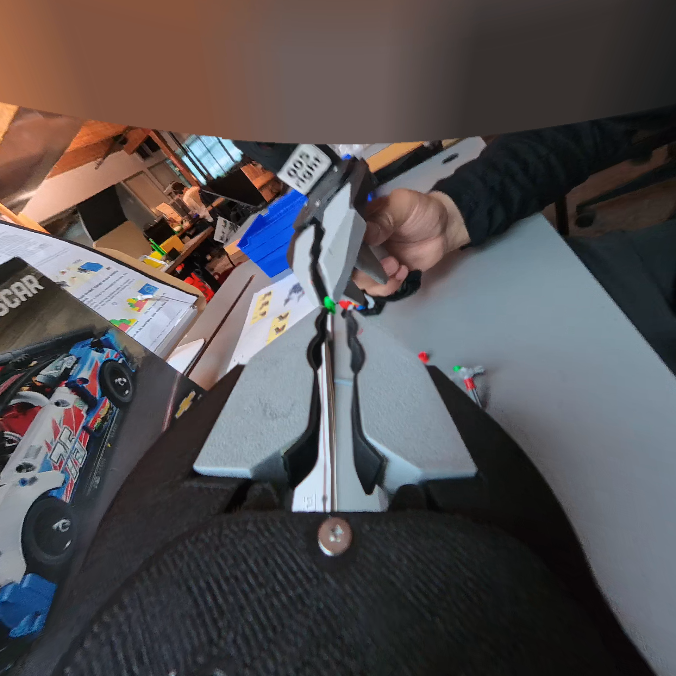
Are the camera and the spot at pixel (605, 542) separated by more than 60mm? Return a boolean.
true

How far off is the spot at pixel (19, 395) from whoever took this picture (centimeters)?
27.7cm

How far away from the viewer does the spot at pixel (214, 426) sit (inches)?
2.9in

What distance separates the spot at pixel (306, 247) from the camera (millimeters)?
207mm

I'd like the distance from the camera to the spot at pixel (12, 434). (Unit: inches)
10.6in

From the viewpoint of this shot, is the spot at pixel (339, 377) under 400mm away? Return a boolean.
true

